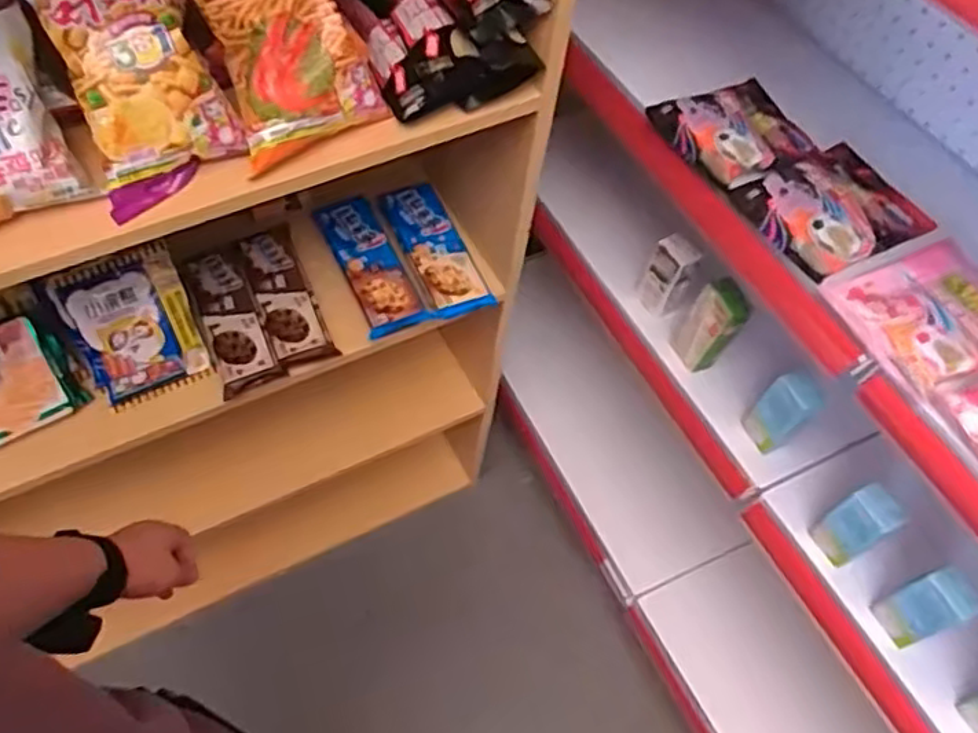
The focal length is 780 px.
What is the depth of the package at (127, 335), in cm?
90.1
